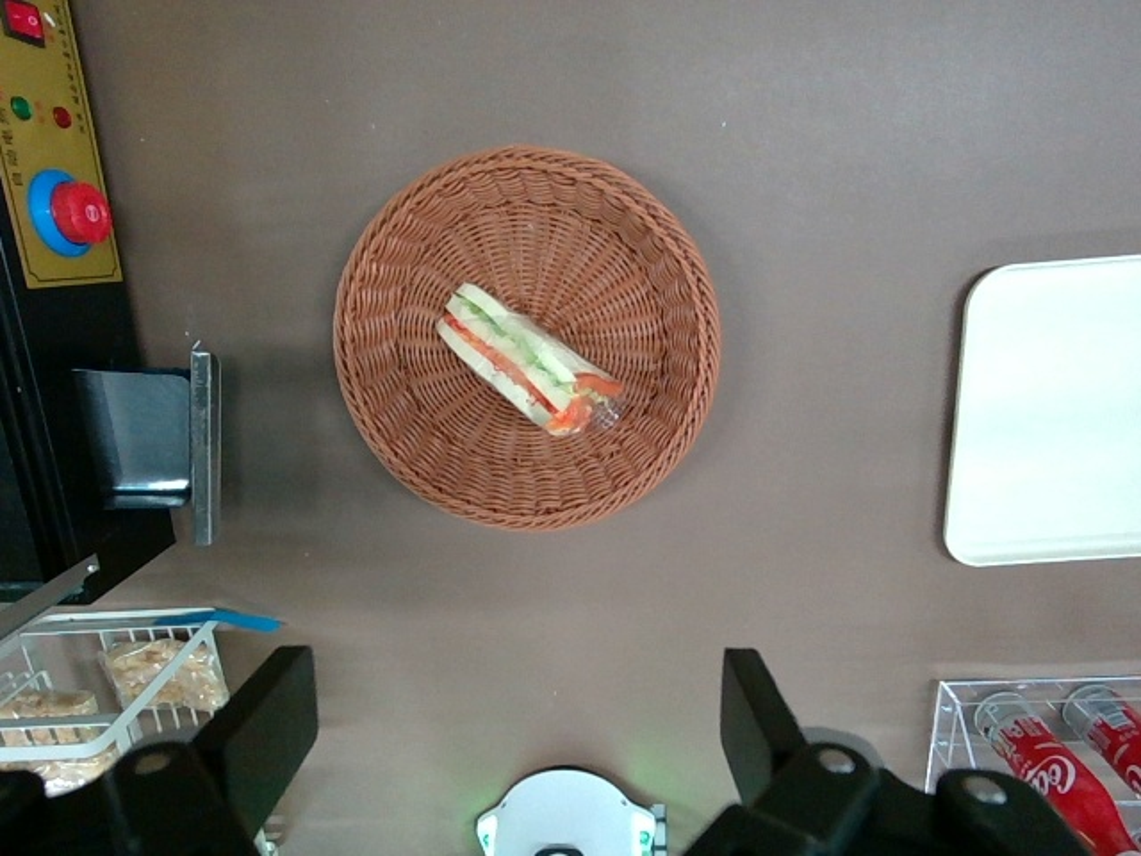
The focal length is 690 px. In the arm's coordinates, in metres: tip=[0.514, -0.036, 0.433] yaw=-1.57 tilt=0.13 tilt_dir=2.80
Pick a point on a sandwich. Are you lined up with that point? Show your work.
Sandwich: at (528, 362)
Where the gripper would land: (574, 382)
Offset right in the picture ≈ -0.033 m
Offset up in the picture ≈ 0.010 m
Picture right, in the arm's axes = (cos(yaw), sin(yaw)) = (cos(-1.57), sin(-1.57)) = (0.001, -1.000)
Picture up, in the arm's axes = (-sin(yaw), cos(yaw)) = (1.000, 0.001)
Move = offset right × picture right + offset up × picture up = -0.033 × (0.001, -1.000) + 0.010 × (1.000, 0.001) = (0.010, 0.033) m
Target = tip + move = (0.514, -0.036) + (0.010, 0.033) = (0.524, -0.003) m
Length of the move = √(0.010² + 0.033²) = 0.034 m
Lined up (within 0.02 m)? 0.034 ≥ 0.02, so no
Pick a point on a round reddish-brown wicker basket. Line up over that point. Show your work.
Round reddish-brown wicker basket: at (428, 239)
Where the gripper would land: (574, 382)
Offset right in the picture ≈ -0.117 m
Offset up in the picture ≈ 0.093 m
Picture right, in the arm's axes = (cos(yaw), sin(yaw)) = (cos(-1.57), sin(-1.57)) = (0.001, -1.000)
Picture up, in the arm's axes = (-sin(yaw), cos(yaw)) = (1.000, 0.001)
Move = offset right × picture right + offset up × picture up = -0.117 × (0.001, -1.000) + 0.093 × (1.000, 0.001) = (0.093, 0.117) m
Target = tip + move = (0.514, -0.036) + (0.093, 0.117) = (0.607, 0.081) m
Length of the move = √(0.093² + 0.117²) = 0.149 m
Lined up before the move (within 0.02 m)? 0.149 ≥ 0.02, so no
